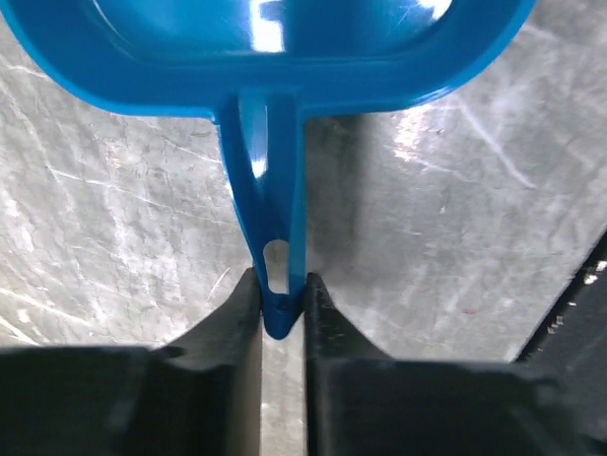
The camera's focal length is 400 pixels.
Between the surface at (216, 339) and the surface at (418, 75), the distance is 7.9 centimeters.
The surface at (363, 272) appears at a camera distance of 14.9 centimeters.
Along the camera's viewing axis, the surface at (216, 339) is 8.4 centimeters out.
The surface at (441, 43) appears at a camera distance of 9.9 centimeters.
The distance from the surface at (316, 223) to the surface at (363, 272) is 2.7 centimeters.
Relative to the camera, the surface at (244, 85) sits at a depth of 10.4 centimeters.
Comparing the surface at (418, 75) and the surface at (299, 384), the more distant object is the surface at (299, 384).
